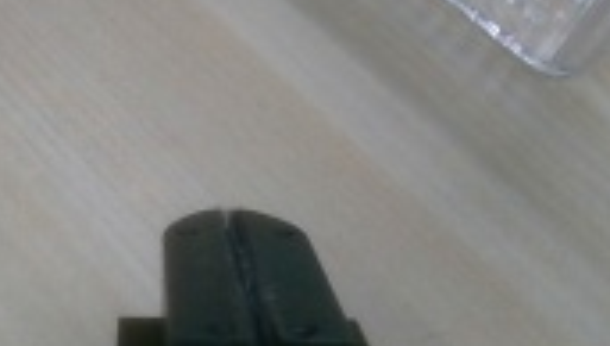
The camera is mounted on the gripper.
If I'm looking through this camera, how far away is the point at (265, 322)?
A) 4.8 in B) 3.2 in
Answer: B
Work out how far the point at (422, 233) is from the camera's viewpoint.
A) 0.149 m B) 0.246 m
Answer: A
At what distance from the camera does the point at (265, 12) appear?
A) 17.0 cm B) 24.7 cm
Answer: A
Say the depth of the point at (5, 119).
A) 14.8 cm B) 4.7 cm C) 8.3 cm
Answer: A
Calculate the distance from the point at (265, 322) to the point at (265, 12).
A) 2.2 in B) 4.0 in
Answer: B
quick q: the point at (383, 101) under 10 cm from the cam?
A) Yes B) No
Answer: B
